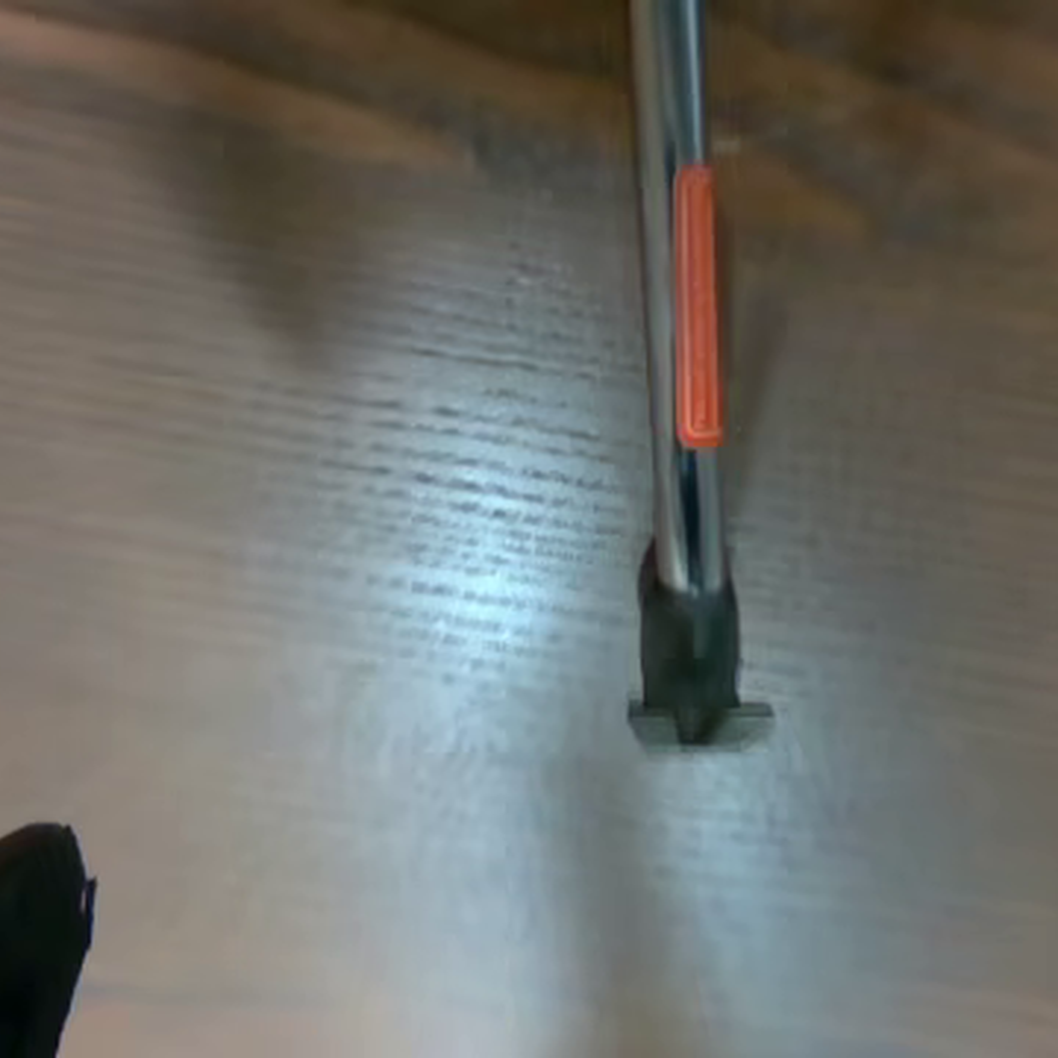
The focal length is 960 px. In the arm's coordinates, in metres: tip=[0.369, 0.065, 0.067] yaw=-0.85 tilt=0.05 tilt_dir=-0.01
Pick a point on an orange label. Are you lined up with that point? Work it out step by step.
Orange label: at (695, 201)
Spot straight below the gripper: (587, 541)
Gap right in the image ≈ 0.015 m
Gap up in the image ≈ 0.058 m
Image right, in the arm's axes = (cos(yaw), sin(yaw)) = (cos(-0.85), sin(-0.85)) = (0.660, -0.751)
Image up, in the arm's axes = (-sin(yaw), cos(yaw)) = (0.751, 0.660)
Move = gap right × image right + gap up × image up = 0.015 × (0.660, -0.751) + 0.058 × (0.751, 0.660) = (0.053, 0.027) m
Goal = tip + move = (0.369, 0.065) + (0.053, 0.027) = (0.422, 0.092) m
Distance to move = √(0.053² + 0.027²) = 0.059 m
Lined up (within 0.02 m)? 0.059 ≥ 0.02, so no
